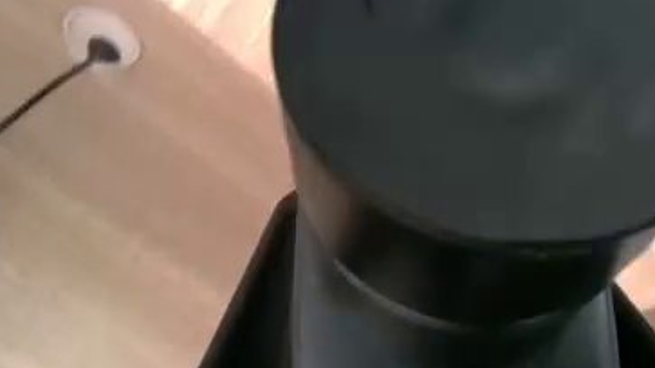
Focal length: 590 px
How far away from the viewer does the point at <26, 244> sit? A rough figure will do. Tell me briefly.
From the viewpoint of this photo, the point at <26, 244> is 40 cm away.
How far away from the viewer does the point at <161, 280> sit? A rough figure will do. Tell me briefly.
From the viewpoint of this photo, the point at <161, 280> is 44 cm away.
How far away from the viewer does the point at <145, 356> sit? A rough figure will do. Tell me briefly.
From the viewpoint of this photo, the point at <145, 356> is 41 cm away.
